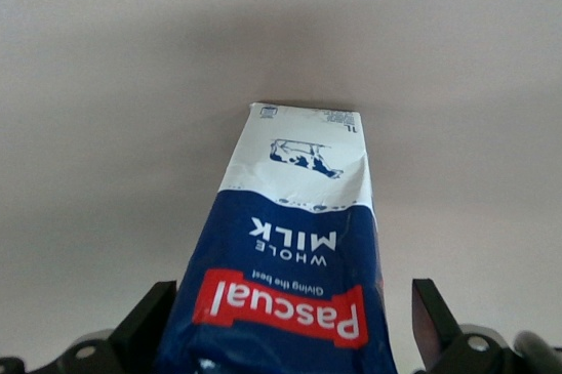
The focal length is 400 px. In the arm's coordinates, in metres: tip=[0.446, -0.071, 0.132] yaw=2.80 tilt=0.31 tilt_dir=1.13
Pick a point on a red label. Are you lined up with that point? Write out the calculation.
Red label: at (229, 298)
Going straight down, the gripper lands at: (309, 149)
Error right in the picture ≈ -0.016 m
Error up in the picture ≈ 0.028 m, after correcting for the viewing angle (in raw pixels, the point is below the landing spot)
Picture right, in the arm's axes = (cos(yaw), sin(yaw)) = (cos(2.80), sin(2.80)) = (-0.942, 0.335)
Picture up, in the arm's axes = (-sin(yaw), cos(yaw)) = (-0.335, -0.942)
Move = error right × picture right + error up × picture up = -0.016 × (-0.942, 0.335) + 0.028 × (-0.335, -0.942) = (0.006, -0.032) m
Goal = tip + move = (0.446, -0.071) + (0.006, -0.032) = (0.452, -0.103) m
Length of the move = √(0.006² + (-0.032)²) = 0.033 m
Lined up (within 0.02 m)? 0.033 ≥ 0.02, so no
